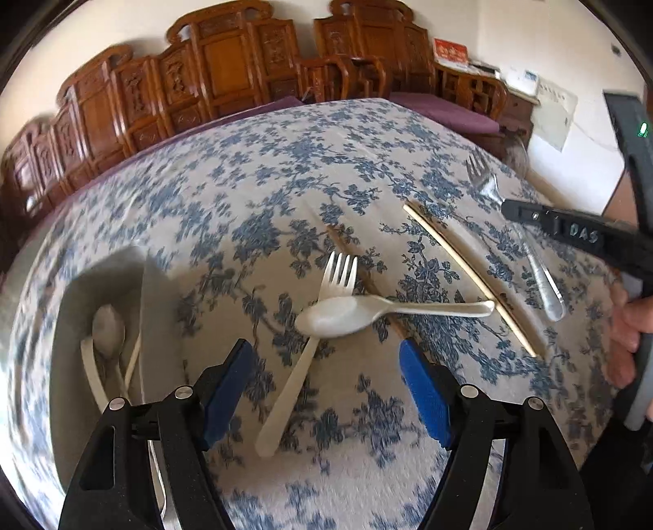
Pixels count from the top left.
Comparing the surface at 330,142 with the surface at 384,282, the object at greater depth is the surface at 330,142.
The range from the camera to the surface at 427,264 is 205 mm.
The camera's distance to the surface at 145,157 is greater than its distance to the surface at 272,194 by 173 mm.
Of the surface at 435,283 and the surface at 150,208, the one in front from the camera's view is the surface at 435,283.
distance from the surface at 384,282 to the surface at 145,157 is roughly 637 mm
